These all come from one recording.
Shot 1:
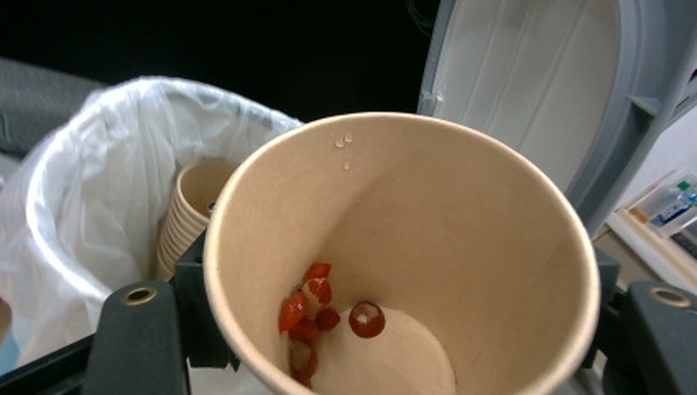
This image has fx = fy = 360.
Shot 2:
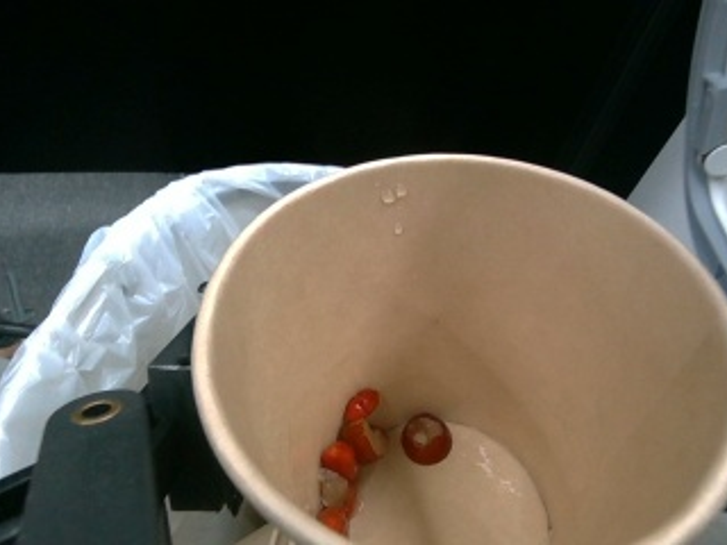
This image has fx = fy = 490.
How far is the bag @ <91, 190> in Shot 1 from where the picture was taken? About 19.7cm.
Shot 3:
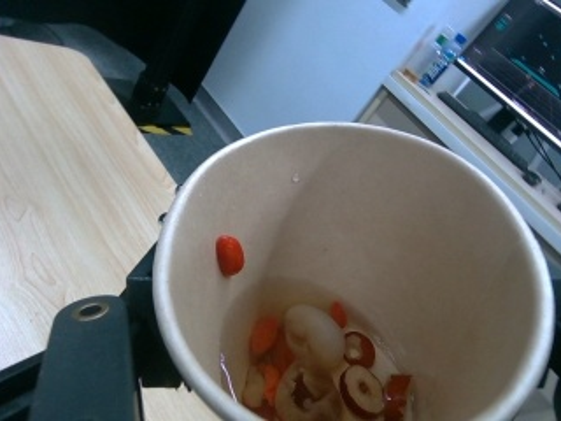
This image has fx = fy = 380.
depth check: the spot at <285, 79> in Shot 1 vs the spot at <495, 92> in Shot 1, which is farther The spot at <285, 79> in Shot 1 lies farther out.
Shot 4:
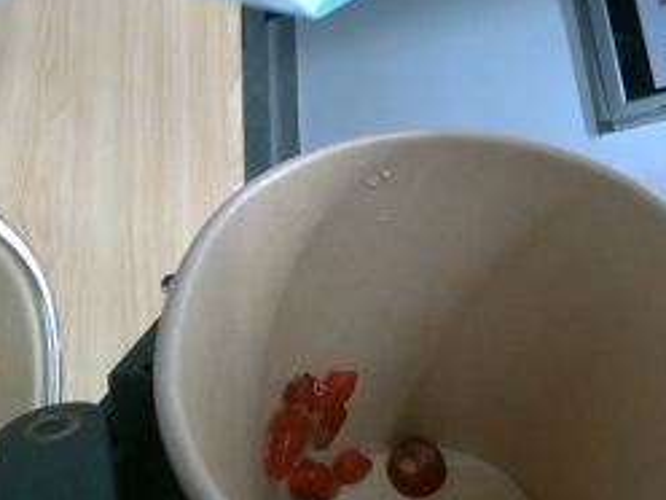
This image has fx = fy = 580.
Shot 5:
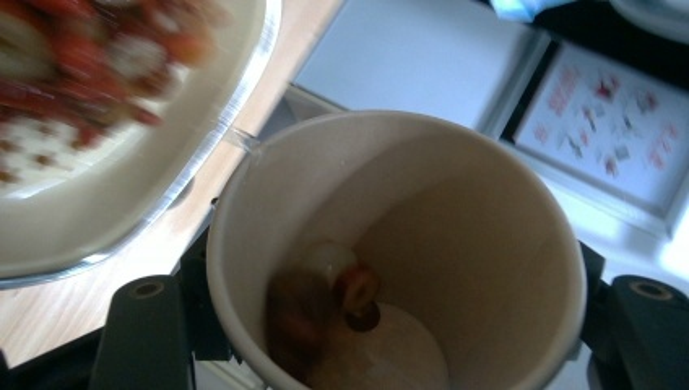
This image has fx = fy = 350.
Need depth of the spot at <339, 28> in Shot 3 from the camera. Its depth is about 141.8cm.
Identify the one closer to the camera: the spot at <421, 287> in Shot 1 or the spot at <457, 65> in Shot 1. The spot at <421, 287> in Shot 1, I think.
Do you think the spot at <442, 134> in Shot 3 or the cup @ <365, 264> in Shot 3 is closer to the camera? Closer: the cup @ <365, 264> in Shot 3
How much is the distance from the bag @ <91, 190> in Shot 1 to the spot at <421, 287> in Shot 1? Approximately 18.5cm.
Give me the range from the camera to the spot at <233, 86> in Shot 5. About 15.3cm.
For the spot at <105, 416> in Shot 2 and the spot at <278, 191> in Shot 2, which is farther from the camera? I think the spot at <278, 191> in Shot 2.
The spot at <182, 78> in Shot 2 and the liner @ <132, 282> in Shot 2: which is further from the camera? I'd go with the spot at <182, 78> in Shot 2.
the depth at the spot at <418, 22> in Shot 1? About 121.4cm.
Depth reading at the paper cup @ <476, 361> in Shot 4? The depth is 12.7cm.
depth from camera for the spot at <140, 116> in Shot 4 I'd say 41.8cm.
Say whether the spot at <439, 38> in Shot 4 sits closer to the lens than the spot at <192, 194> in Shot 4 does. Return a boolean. false
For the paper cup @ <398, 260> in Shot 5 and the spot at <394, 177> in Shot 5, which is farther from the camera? The paper cup @ <398, 260> in Shot 5.
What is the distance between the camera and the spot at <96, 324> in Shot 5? The spot at <96, 324> in Shot 5 sits about 35.3cm away.
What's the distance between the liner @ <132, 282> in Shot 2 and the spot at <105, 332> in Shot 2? Around 1.8cm.
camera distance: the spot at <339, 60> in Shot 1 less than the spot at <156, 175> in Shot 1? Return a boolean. false
